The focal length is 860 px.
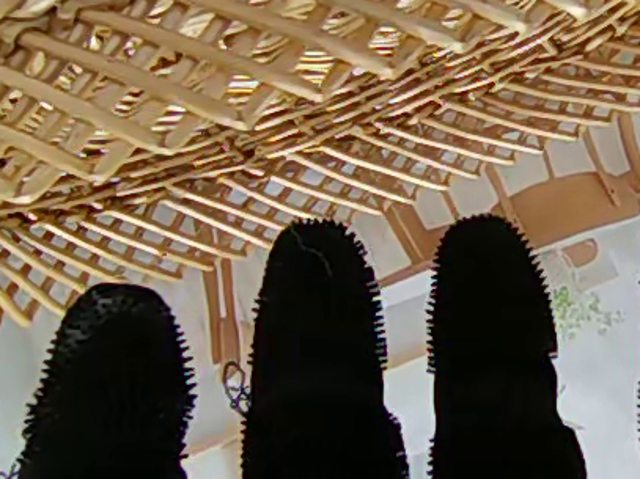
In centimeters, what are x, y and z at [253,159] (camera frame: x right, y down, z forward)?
(-2.5, -3.4, 37.5)

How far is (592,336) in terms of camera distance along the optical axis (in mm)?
728

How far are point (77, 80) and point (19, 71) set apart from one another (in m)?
0.012

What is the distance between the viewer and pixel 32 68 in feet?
0.625

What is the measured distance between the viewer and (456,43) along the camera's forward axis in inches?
6.78

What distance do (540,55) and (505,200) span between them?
39.4 cm

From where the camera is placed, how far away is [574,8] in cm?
17.4

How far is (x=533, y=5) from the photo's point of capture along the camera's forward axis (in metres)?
0.176

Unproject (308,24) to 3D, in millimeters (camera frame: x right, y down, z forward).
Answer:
(-1, -44, 178)

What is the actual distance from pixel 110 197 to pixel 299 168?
7.5cm

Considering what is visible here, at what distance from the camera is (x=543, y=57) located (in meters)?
0.371

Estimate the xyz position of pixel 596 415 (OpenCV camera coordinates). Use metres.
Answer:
(0.236, 0.152, 0.711)

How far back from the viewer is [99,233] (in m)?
0.359

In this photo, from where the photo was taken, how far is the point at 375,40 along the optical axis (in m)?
0.176

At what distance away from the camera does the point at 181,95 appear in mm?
176
